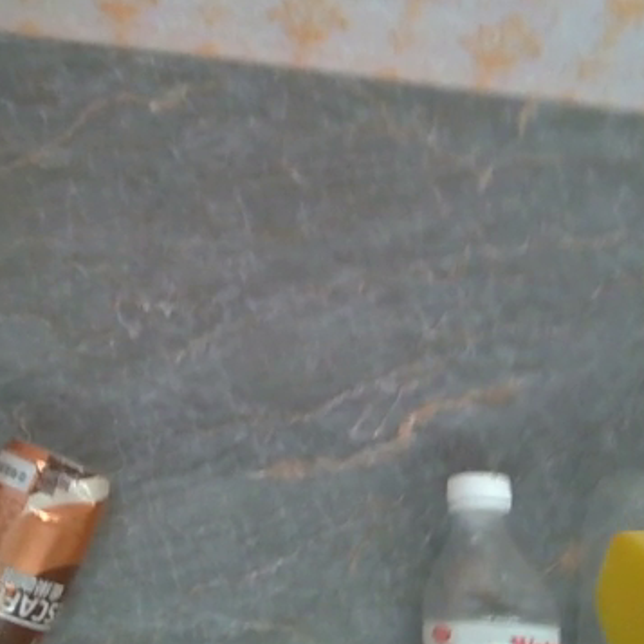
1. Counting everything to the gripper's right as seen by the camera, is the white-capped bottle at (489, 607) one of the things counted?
yes
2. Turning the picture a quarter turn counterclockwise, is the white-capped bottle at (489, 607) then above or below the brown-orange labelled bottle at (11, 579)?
above
